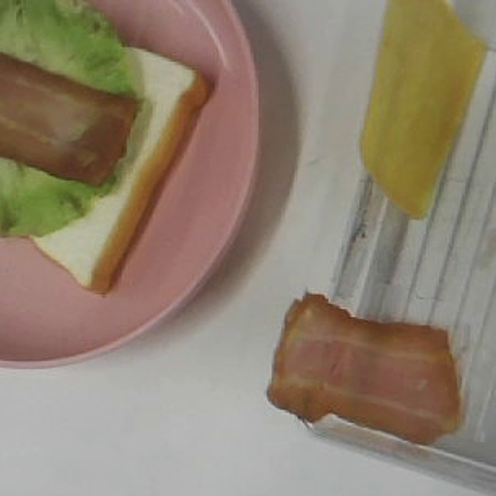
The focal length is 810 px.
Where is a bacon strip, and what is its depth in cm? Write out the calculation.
Position in the image: (381, 374)
Opposite edges: (358, 422), (385, 324)
Apparent span = sqrt((385 - 358)**2 + (422 - 324)**2) = 102 px
Real span ~ 4.4 cm
Depth = focal length * real span / apparent span = 810 * 4.4 / 102 = 34.9 cm
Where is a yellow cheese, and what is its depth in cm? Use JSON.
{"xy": [431, 57], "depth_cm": 31.9}
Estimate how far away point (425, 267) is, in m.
0.35
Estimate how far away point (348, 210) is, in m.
0.36
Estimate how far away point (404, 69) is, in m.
0.30
